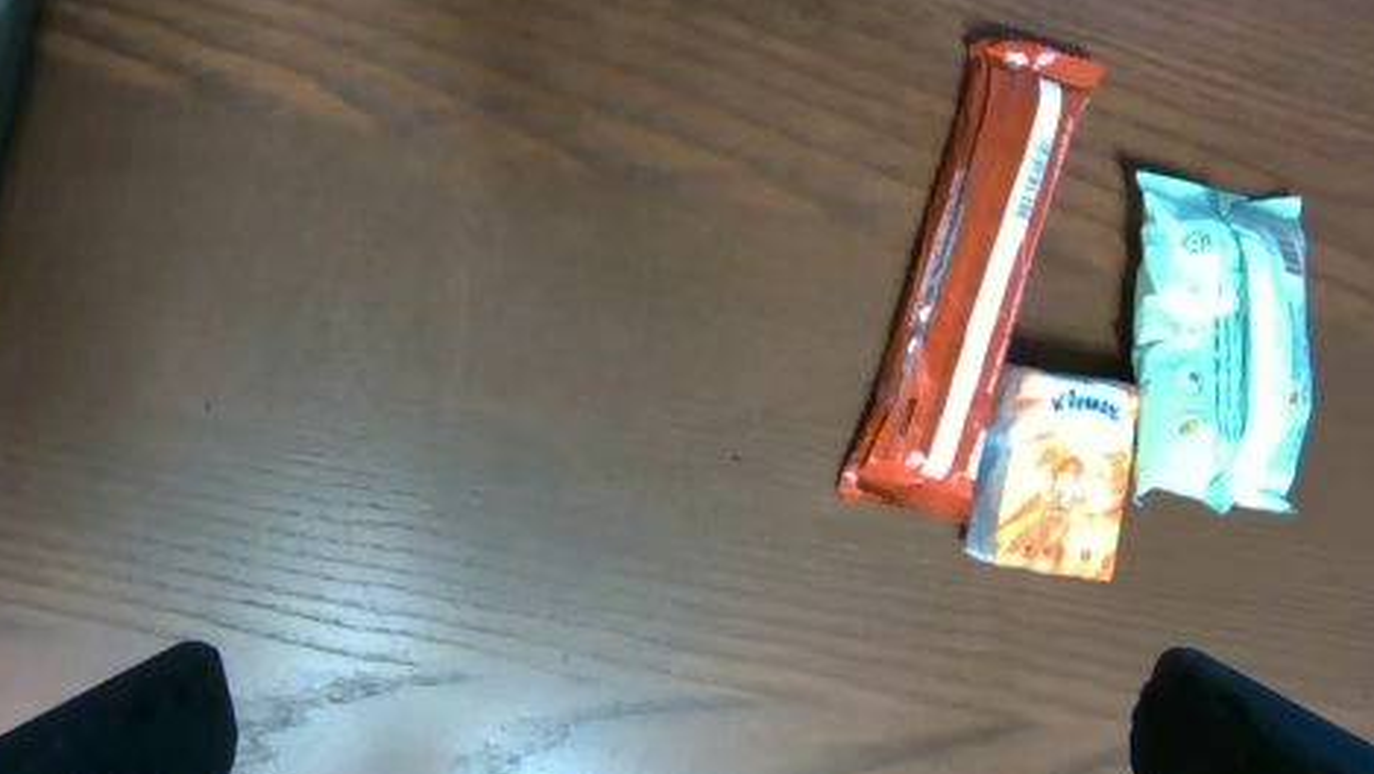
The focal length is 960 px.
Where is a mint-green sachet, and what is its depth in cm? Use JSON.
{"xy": [1220, 297], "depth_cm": 34.2}
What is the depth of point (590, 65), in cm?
33.4
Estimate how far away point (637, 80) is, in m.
0.338
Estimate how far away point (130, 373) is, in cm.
31.1
